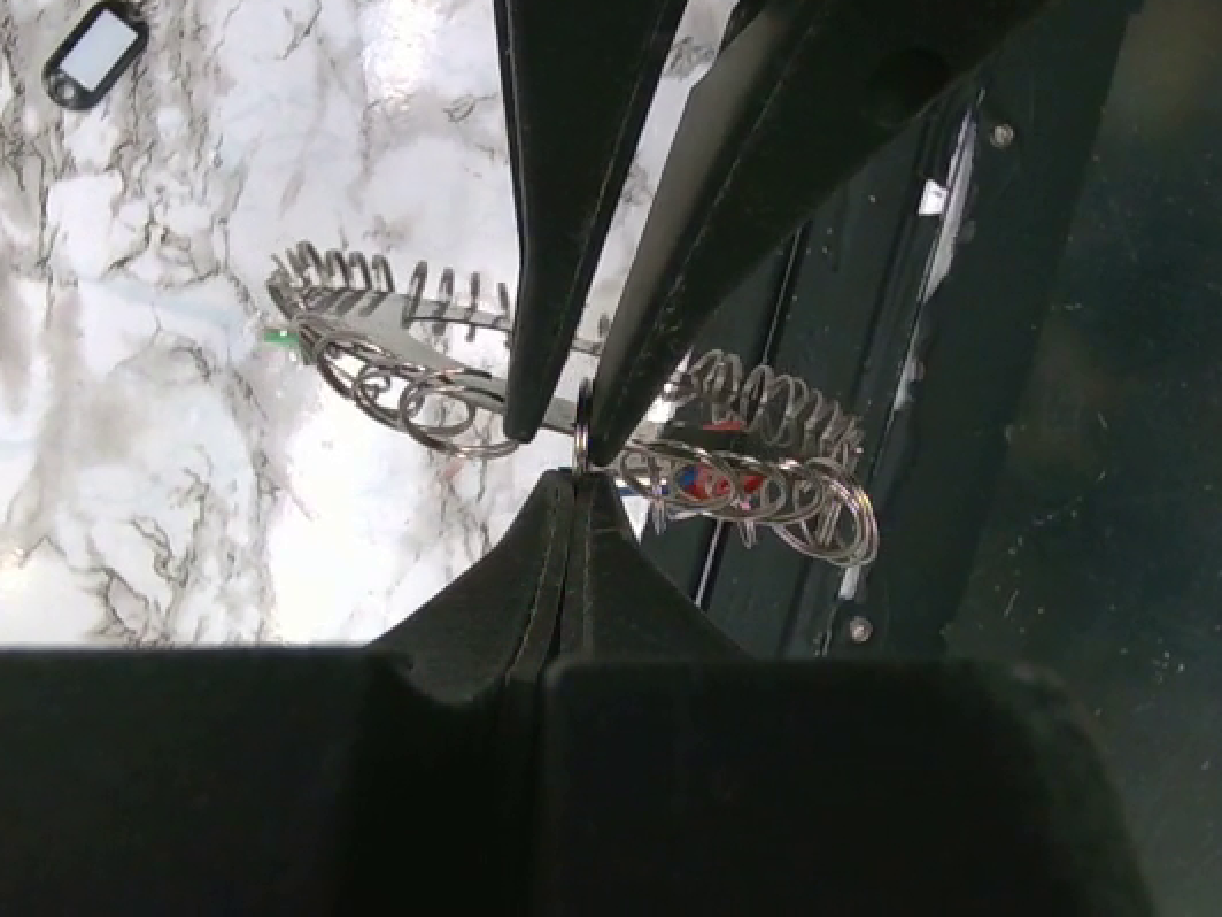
What's the end-to-end length of the black-rimmed tag located at x=102, y=44? (in inches) Format: JSON
Answer:
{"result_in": 1.9}
